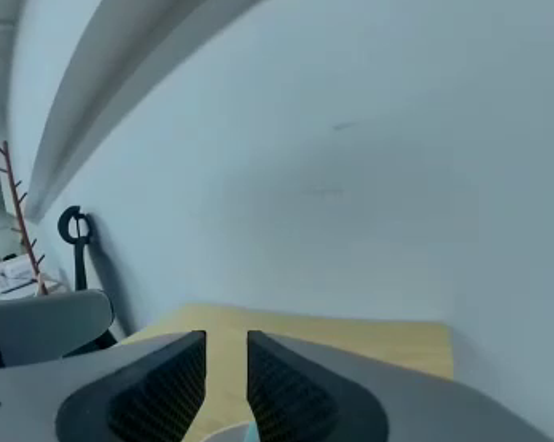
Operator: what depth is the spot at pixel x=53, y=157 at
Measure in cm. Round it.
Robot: 91 centimetres
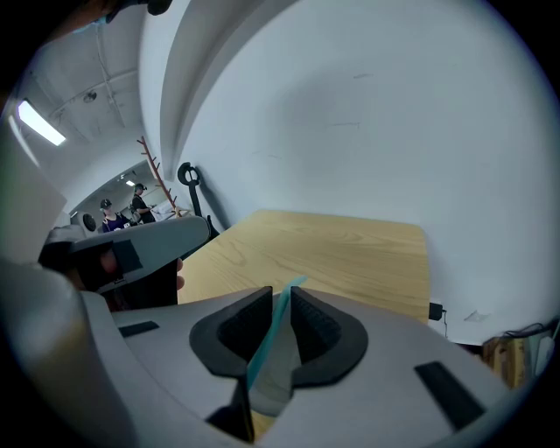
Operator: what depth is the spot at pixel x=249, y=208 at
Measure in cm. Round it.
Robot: 70 centimetres
